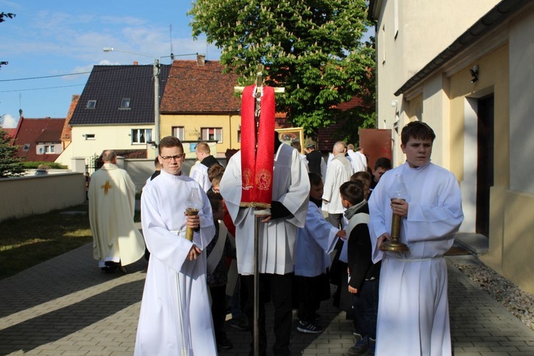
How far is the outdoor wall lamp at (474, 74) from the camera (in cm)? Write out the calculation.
Edges: (474, 64), (474, 83)
Actual size ≈ 31.3 cm
Size in the image = 83 − 64 = 19 px
Focal length ≈ 570 px
Depth = focal length × actual size ÷ size in the image = 570 × 31.3 ÷ 19 = 939.0 cm
